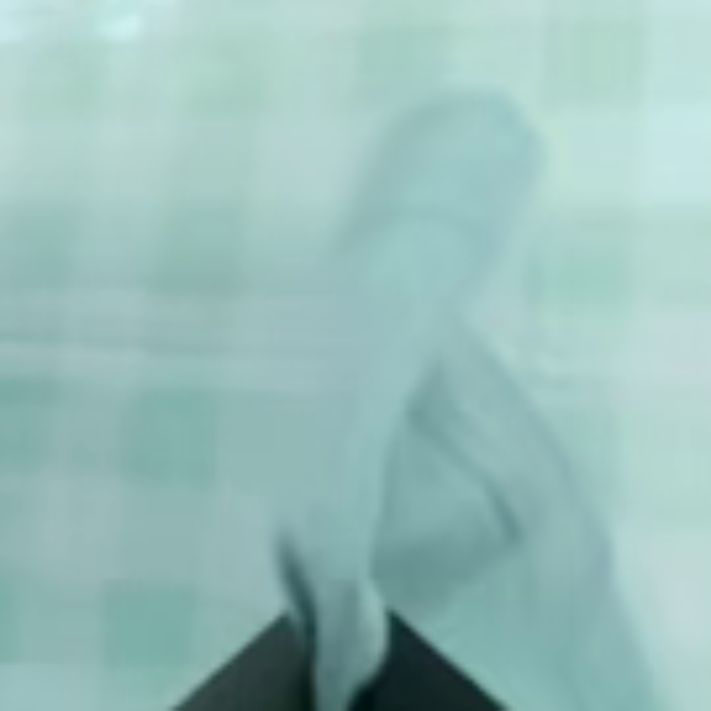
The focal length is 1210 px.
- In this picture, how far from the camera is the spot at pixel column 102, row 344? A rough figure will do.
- 20 inches.
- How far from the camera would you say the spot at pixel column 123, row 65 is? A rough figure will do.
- 22 inches.
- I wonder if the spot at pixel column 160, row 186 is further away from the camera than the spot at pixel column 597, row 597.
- Yes.
